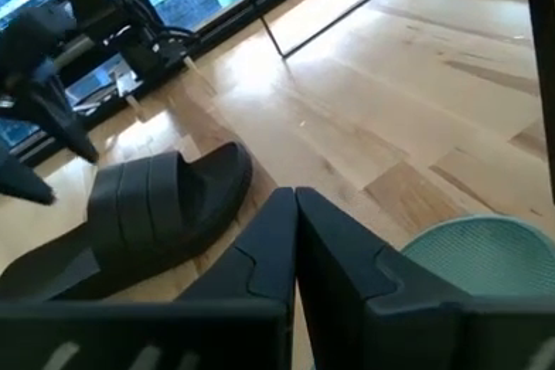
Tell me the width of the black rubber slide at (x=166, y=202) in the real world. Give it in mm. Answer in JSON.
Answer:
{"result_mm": 93}
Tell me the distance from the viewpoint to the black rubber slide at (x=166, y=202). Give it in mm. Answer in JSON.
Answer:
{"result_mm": 353}
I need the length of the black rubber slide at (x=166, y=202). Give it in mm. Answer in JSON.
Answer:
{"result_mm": 247}
